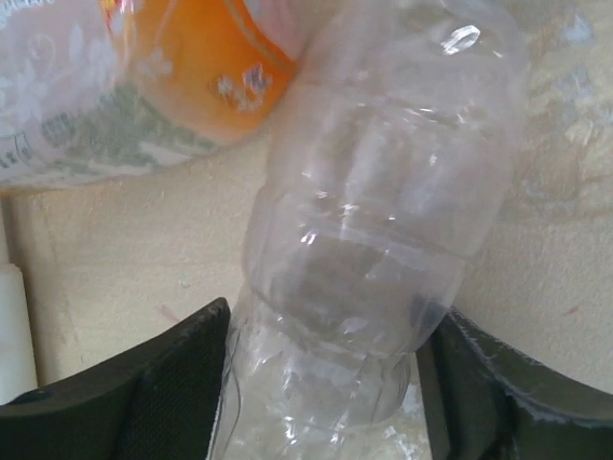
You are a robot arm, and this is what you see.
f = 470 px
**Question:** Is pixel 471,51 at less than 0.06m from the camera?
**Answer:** No.

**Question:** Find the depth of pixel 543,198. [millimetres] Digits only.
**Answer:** 134

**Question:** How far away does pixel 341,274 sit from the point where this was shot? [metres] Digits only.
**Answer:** 0.126

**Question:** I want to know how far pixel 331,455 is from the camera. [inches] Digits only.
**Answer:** 6.2

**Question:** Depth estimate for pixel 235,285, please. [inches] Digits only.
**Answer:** 7.0

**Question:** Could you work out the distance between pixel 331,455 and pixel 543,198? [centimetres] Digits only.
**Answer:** 10.9

